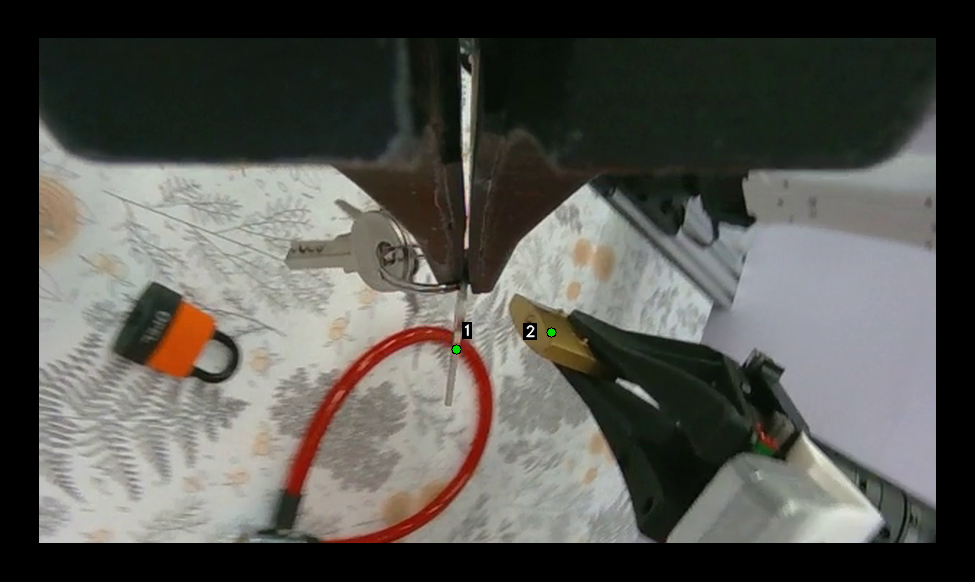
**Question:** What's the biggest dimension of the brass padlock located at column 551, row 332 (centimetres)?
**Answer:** 4.8

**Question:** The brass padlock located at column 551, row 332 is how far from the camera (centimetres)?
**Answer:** 31.0

